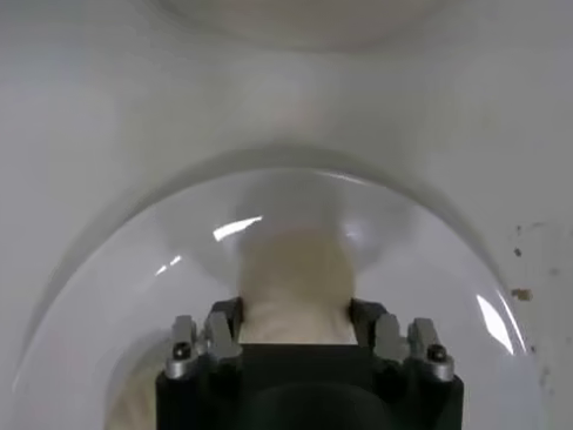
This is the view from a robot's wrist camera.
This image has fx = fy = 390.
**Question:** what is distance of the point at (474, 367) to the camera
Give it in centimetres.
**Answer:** approx. 25.1 centimetres

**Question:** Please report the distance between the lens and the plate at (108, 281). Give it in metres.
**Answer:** approx. 0.229 metres

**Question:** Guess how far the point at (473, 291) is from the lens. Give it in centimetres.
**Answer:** approx. 25.4 centimetres

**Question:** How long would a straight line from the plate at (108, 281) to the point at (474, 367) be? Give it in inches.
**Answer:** approx. 9.4 inches

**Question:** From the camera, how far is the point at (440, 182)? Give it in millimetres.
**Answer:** approx. 281 millimetres

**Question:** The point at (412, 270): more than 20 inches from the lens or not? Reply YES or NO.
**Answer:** NO

